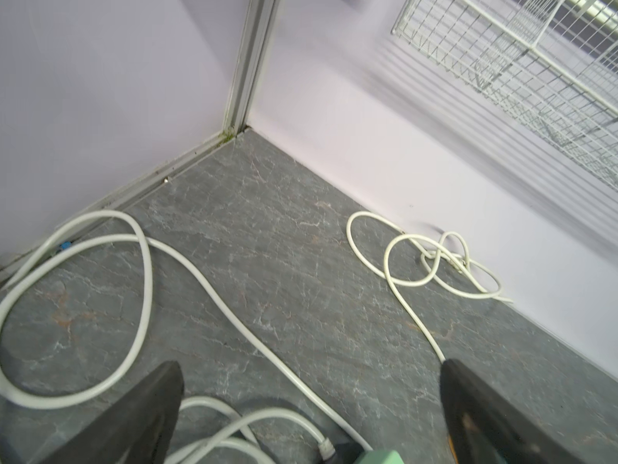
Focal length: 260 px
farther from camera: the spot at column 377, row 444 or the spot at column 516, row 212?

the spot at column 516, row 212

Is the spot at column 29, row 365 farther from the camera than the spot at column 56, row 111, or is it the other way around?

the spot at column 56, row 111

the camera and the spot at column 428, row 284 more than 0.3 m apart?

yes

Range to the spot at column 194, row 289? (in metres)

0.296 m

